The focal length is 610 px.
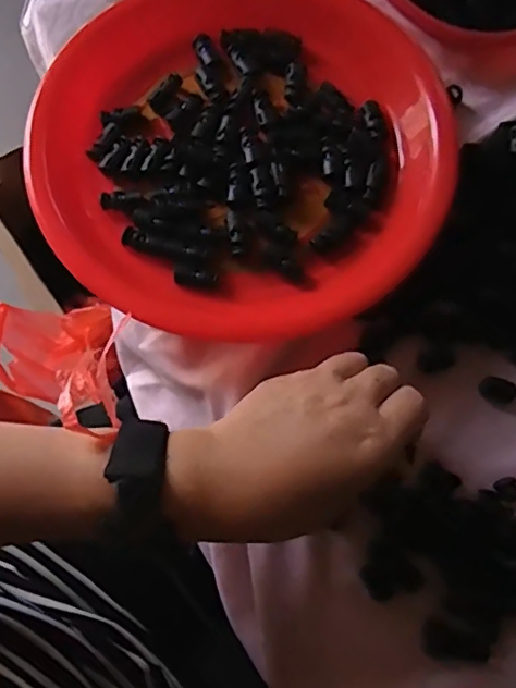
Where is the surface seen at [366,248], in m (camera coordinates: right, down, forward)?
(0.065, -0.057, 0.386)

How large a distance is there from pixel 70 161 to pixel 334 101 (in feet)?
0.576

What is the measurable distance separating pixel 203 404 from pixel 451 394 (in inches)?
6.20

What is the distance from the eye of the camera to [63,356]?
2.168 feet

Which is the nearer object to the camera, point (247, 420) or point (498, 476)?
point (247, 420)

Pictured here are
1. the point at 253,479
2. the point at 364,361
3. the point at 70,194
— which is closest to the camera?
the point at 253,479

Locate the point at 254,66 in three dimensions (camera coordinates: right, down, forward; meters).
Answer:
(-0.004, -0.182, 0.417)

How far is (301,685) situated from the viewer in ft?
1.174

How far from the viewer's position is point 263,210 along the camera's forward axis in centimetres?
38.4

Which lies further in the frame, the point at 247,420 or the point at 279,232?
the point at 279,232

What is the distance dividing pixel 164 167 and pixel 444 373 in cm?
22.0

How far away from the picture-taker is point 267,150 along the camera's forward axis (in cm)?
39.5

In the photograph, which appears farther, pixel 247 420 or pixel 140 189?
pixel 140 189

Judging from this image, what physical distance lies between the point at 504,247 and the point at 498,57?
14.8 cm

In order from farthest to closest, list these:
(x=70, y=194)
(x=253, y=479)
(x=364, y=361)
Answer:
(x=70, y=194), (x=364, y=361), (x=253, y=479)

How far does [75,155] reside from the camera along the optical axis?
39.2 centimetres

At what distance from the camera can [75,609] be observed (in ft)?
1.233

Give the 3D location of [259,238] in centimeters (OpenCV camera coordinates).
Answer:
(0.0, -6.3, 38.1)

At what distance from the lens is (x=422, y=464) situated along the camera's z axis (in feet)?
1.253

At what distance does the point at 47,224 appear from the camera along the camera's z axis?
0.359 metres

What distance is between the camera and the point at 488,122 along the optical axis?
0.441 metres

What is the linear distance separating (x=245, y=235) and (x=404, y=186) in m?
0.103

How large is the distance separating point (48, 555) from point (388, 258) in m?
0.293
